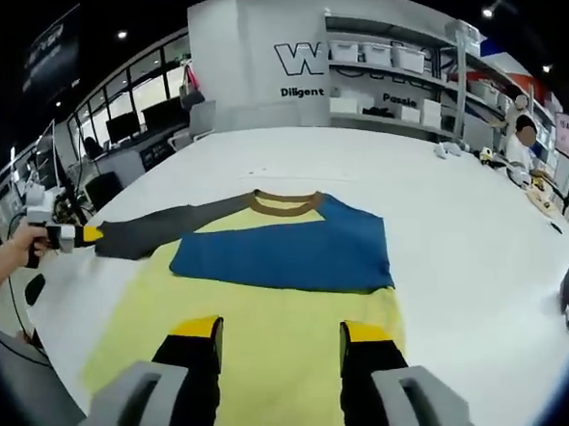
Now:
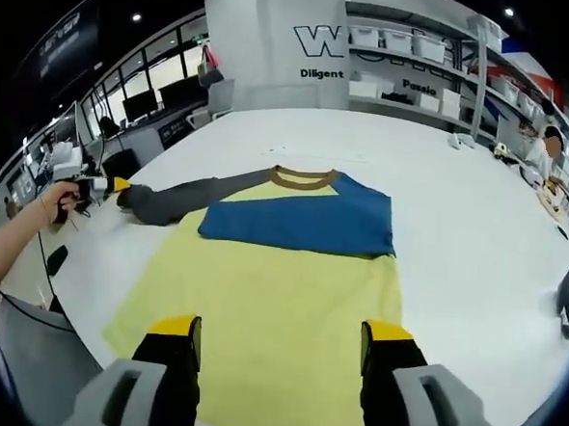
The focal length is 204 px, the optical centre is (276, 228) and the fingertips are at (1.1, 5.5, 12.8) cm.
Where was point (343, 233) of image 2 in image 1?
[333, 266]
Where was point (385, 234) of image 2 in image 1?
[381, 263]
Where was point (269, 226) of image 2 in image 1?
[248, 261]
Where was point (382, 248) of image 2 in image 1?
[379, 280]
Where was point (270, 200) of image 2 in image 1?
[249, 230]
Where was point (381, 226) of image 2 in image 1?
[375, 254]
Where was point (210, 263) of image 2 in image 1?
[183, 306]
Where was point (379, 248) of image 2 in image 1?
[375, 280]
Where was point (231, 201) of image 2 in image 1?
[207, 233]
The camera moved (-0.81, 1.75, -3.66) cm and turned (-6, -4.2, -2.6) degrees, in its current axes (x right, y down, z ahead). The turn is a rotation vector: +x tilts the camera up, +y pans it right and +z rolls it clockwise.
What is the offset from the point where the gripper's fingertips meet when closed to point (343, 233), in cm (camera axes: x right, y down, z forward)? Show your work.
Match in image 1: (333, 266)
Lens distortion: too large to triangulate
Estimated depth ≈ 27.8 cm
Right of the camera ≈ 9.5 cm
Down from the camera ≈ 0.7 cm
Offset = (right, down, depth) − fingertips = (9.5, 0.7, 27.8) − (1.1, 5.5, 12.8) = (8.4, -4.8, 15.0) cm
If I closed now, would that point be between the fingertips? no
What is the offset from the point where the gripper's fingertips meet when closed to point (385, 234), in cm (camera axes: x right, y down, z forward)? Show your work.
Match in image 1: (381, 263)
Lens distortion: too large to triangulate
Estimated depth ≈ 26.0 cm
Right of the camera ≈ 15.4 cm
Down from the camera ≈ 0.8 cm
Offset = (right, down, depth) − fingertips = (15.4, 0.8, 26.0) − (1.1, 5.5, 12.8) = (14.3, -4.7, 13.2) cm
If I closed now, would that point be between the fingertips? no
